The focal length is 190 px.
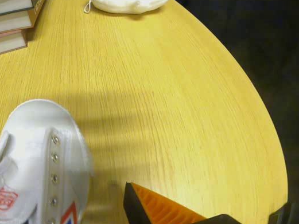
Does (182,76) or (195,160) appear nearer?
(195,160)

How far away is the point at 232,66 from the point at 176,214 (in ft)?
1.025

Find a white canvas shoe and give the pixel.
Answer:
[43, 170]

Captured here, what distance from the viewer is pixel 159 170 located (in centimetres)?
19.5

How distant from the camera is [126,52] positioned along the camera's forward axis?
28.6cm

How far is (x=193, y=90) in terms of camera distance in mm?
268

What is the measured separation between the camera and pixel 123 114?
22.3 centimetres

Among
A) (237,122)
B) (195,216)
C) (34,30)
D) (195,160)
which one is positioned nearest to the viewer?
(195,216)

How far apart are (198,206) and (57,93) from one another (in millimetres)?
234

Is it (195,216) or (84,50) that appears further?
(84,50)

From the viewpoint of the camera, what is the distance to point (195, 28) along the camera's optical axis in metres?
0.374

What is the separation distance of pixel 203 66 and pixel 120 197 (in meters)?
0.255

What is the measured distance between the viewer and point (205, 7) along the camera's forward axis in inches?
28.35

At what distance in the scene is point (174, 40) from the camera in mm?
329

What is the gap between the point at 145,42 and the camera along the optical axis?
1.016ft

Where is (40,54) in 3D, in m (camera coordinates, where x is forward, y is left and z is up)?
(0.254, 0.169, 0.111)

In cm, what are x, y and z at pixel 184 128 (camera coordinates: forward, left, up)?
(23.0, -4.5, -2.3)

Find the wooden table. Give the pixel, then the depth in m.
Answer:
(172, 117), 0.235 m

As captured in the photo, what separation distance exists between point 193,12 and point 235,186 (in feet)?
2.871
